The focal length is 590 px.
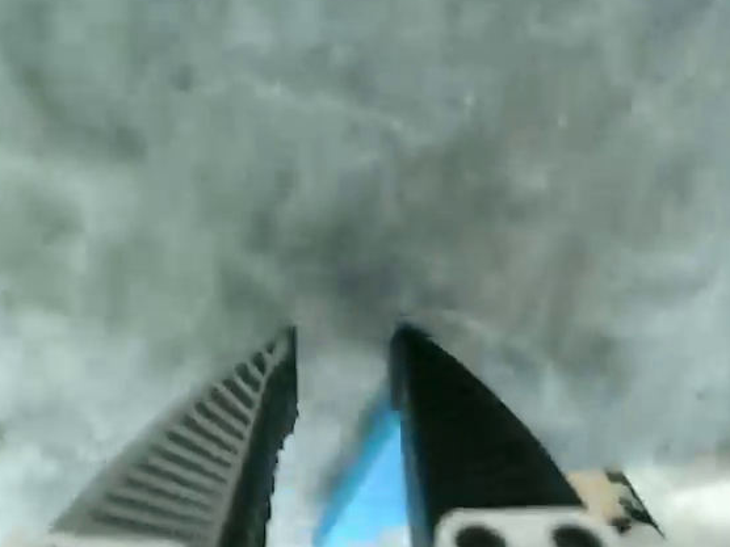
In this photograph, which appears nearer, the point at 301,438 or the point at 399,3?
the point at 399,3

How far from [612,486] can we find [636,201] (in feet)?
0.262

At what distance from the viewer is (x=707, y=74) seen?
9.7 centimetres

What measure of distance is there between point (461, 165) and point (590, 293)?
0.040m

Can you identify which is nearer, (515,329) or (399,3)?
(399,3)

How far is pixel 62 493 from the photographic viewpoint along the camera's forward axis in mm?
130

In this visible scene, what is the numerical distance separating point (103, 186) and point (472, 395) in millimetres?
71

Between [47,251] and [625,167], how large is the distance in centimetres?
9.9

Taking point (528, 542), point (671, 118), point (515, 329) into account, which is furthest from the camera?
point (515, 329)

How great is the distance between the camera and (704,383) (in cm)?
13.6

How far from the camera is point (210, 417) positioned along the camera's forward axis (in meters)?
0.097

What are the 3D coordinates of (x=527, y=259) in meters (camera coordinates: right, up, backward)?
(0.030, 0.003, -0.112)

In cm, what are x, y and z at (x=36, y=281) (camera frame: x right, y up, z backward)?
(-5.6, -0.1, -10.1)

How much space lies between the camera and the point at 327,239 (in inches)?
4.09

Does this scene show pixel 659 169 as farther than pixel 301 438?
No

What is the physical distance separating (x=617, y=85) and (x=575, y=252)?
0.101 feet

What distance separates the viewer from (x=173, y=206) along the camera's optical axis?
9.7 centimetres

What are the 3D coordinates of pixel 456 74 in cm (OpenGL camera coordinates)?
(1.4, 3.1, -9.2)

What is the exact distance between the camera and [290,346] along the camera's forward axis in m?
0.114

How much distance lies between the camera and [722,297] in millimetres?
123

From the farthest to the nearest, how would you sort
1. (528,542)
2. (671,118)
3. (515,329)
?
(515,329)
(671,118)
(528,542)

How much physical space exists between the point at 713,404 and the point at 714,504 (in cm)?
2.5

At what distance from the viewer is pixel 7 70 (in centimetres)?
8.3
